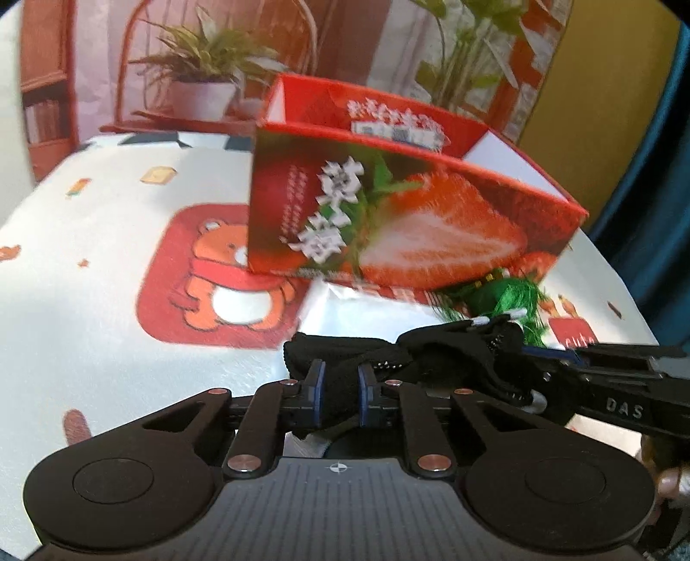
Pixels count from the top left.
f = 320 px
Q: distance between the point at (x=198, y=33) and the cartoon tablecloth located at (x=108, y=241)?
around 49.9 centimetres
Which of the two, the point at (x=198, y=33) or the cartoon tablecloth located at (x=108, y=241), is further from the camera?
the point at (x=198, y=33)
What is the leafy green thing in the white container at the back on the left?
A potted plant
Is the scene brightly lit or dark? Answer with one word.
Bright
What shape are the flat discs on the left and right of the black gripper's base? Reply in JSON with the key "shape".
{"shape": "round"}
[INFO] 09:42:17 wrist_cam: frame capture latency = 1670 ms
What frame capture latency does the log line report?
The log line reports a frame capture latency of 1670 ms.
